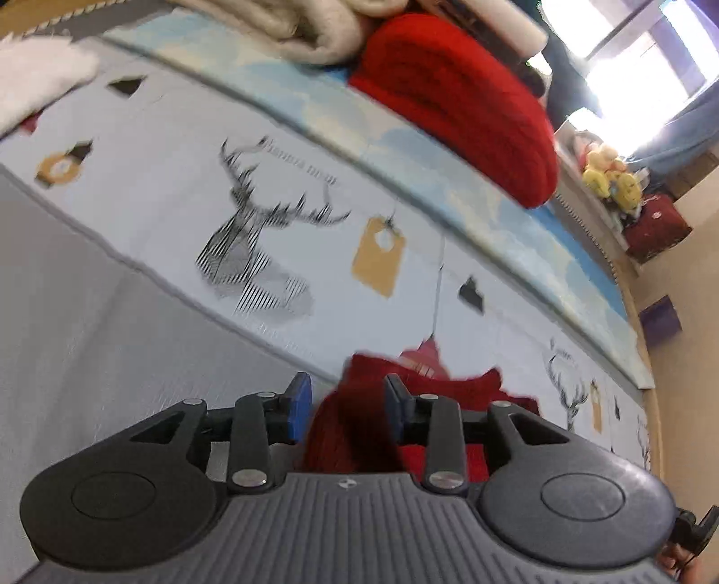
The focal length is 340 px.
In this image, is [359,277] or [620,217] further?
[620,217]

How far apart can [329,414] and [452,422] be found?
19.5cm

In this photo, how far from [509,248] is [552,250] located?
0.25m

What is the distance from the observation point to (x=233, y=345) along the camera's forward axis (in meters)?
0.27

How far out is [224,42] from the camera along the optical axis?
1.594ft

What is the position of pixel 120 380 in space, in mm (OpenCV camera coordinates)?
(-177, 60, 207)

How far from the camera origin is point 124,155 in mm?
285

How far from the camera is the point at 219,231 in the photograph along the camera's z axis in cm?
31.6

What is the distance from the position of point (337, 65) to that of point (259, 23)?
208mm

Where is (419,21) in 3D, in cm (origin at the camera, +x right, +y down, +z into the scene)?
(14.3, -59.3, 51.3)

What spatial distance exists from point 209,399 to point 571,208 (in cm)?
148.8

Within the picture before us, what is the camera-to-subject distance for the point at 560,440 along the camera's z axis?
7.2 cm

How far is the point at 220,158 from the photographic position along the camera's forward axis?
0.36m

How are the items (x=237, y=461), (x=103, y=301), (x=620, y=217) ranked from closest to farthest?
(x=237, y=461)
(x=103, y=301)
(x=620, y=217)

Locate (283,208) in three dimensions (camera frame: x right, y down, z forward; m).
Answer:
(-0.080, -0.109, 0.372)

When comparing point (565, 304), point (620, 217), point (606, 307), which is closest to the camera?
point (565, 304)

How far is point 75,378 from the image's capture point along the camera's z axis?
0.609ft

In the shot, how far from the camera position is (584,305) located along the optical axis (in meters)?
0.76

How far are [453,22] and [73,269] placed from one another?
32.68 inches

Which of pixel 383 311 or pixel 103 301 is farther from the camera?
pixel 383 311

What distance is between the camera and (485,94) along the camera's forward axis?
1.819ft

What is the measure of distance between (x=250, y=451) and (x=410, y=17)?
80.3 centimetres

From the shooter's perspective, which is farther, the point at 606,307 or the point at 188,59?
the point at 606,307
